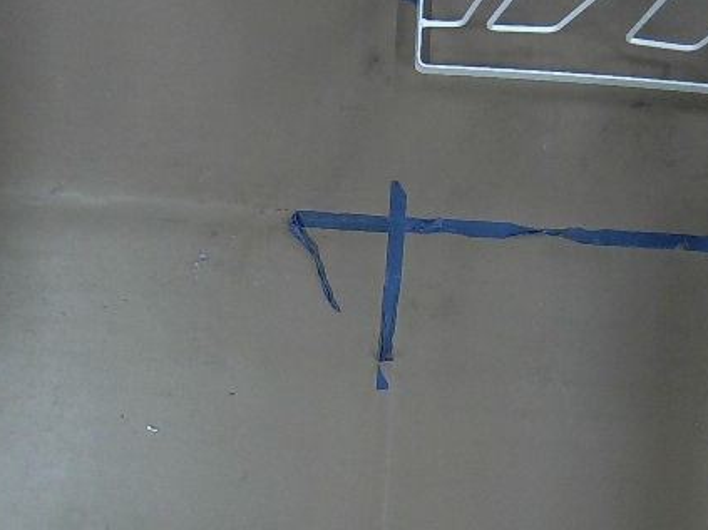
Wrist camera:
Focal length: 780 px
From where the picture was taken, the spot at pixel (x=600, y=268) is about 19.1 in away.
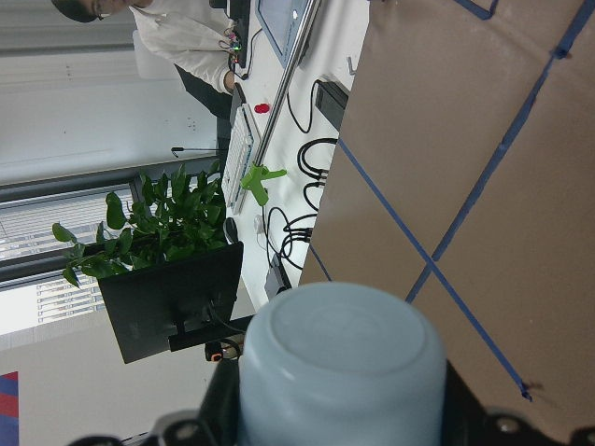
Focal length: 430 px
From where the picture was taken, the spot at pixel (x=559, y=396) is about 14.7 in away.
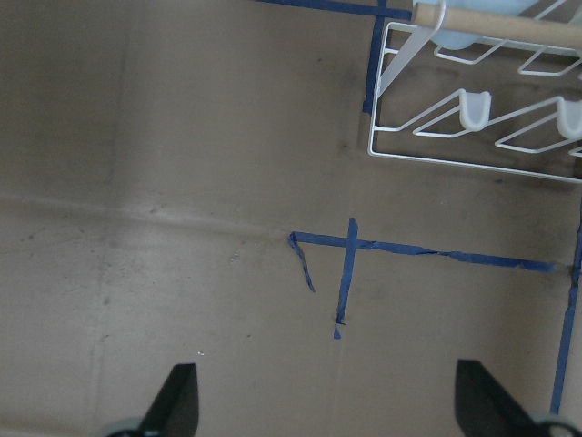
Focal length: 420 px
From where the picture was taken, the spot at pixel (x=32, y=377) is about 17.4 in away.
